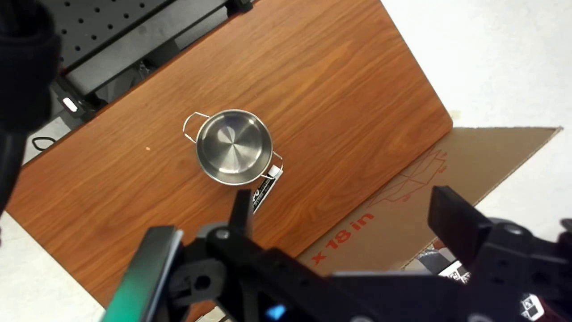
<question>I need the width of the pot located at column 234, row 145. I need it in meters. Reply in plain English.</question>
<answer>Something like 0.097 meters.</answer>
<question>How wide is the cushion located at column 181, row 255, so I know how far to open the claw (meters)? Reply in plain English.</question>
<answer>I can't spot any cushion.</answer>
